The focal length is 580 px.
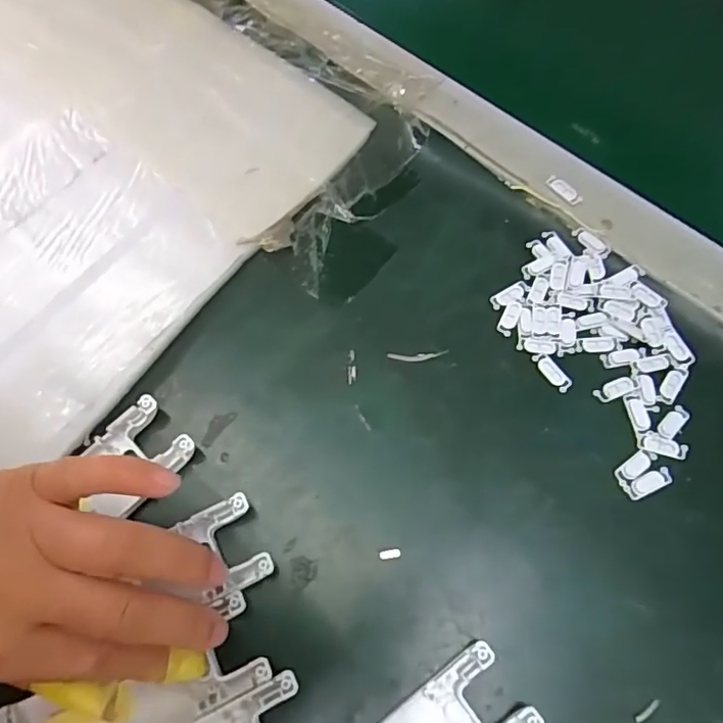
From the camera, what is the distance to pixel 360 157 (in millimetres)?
355

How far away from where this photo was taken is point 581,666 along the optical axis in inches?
9.76

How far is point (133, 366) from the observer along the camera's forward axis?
0.293 metres

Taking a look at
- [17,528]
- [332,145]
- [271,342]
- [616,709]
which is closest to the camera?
[17,528]

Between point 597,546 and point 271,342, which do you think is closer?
point 597,546

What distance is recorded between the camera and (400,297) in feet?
1.056

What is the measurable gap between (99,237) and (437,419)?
8.50 inches

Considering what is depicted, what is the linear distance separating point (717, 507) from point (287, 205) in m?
0.271

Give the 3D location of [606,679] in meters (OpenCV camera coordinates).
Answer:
(0.104, 0.136, 0.246)

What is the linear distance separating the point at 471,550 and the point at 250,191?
232mm

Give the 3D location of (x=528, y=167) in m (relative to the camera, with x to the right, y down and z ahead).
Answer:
(0.100, -0.116, 0.345)

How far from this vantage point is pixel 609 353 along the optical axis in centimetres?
30.3

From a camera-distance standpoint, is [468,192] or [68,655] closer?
[68,655]

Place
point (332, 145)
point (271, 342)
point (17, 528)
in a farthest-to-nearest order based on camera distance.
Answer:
point (332, 145)
point (271, 342)
point (17, 528)

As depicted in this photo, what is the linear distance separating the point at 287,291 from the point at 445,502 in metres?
0.143

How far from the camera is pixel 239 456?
0.960 feet

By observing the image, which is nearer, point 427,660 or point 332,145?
point 427,660

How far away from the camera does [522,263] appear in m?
0.327

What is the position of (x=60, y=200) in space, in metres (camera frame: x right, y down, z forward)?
(-0.177, -0.095, 0.340)

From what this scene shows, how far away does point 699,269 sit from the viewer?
320 mm

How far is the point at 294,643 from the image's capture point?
0.839 ft

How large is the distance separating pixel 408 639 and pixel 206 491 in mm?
119

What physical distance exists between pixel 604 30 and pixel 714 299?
0.630m
